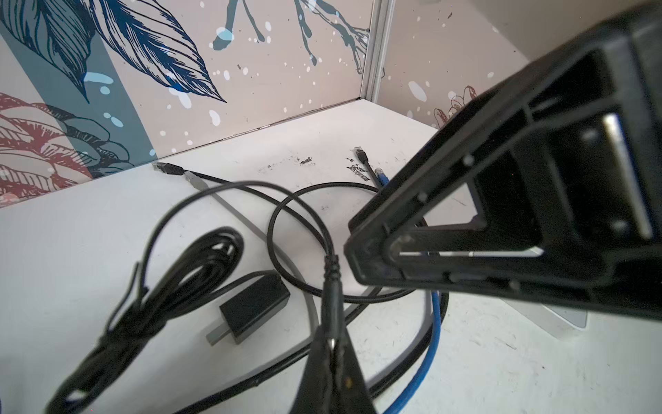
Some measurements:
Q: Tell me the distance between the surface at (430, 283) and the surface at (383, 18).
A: 0.705 m
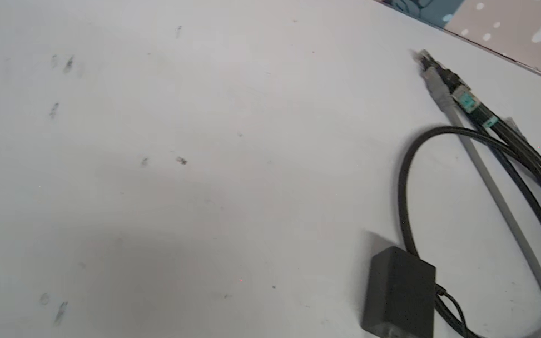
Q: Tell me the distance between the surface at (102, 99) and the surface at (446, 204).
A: 0.278 m
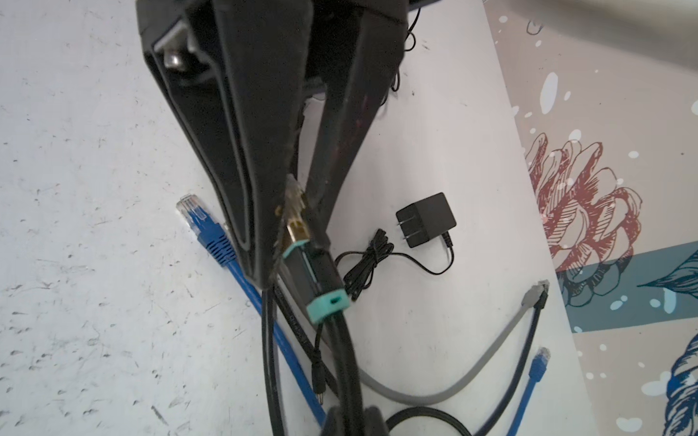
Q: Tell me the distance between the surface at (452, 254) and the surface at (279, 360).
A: 0.203 m
